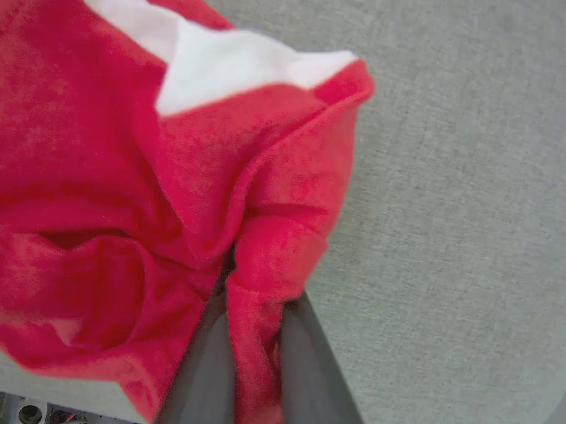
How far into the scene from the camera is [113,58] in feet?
0.341

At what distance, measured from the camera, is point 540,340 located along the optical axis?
17.7 centimetres

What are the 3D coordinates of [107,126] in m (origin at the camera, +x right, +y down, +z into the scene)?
(-0.067, -0.033, 0.107)

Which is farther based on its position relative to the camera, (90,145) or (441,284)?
(441,284)

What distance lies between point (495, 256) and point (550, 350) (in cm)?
8.2

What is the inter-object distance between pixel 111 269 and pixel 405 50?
0.504ft

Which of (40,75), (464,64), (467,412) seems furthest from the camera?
(467,412)

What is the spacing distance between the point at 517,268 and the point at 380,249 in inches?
3.20

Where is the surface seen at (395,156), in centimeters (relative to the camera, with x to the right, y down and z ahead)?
(5.0, -2.5, 13.8)

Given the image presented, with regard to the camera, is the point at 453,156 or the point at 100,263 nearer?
the point at 100,263

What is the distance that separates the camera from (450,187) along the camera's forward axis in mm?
146

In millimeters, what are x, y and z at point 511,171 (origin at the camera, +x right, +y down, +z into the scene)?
(111, -20, 152)

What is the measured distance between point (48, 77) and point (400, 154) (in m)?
0.147

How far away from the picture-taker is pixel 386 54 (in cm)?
13.3

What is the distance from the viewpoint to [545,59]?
0.504 feet

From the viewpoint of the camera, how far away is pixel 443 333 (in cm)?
15.8

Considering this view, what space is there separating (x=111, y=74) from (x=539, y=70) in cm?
19.9

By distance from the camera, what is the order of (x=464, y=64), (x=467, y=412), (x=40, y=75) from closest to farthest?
(x=40, y=75), (x=464, y=64), (x=467, y=412)

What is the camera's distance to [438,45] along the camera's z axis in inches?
5.44

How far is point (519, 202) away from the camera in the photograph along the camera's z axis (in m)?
0.155

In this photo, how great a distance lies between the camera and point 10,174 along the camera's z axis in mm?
100

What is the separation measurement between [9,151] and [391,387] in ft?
0.658
